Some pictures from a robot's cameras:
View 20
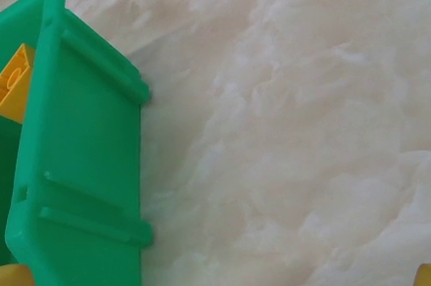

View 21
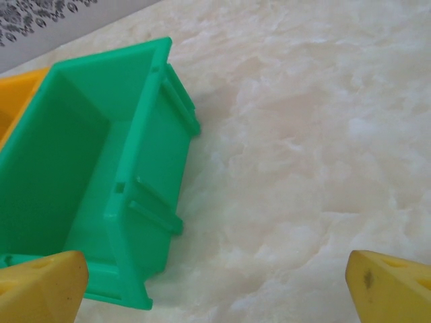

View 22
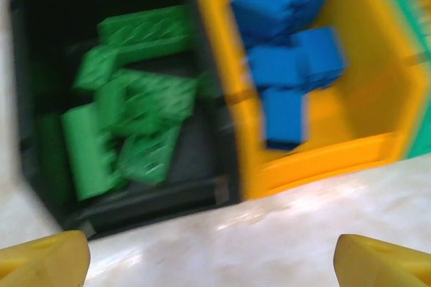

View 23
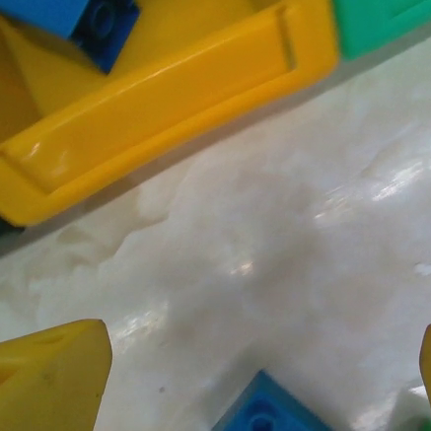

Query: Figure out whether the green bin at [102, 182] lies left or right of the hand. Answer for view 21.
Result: Left.
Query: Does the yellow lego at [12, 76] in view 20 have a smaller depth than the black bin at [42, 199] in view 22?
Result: No.
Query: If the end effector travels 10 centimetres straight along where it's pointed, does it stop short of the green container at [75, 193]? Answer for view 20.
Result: No.
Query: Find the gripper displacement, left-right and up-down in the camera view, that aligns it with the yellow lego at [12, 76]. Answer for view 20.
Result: Left: 11.7 centimetres, then up: 1.1 centimetres.
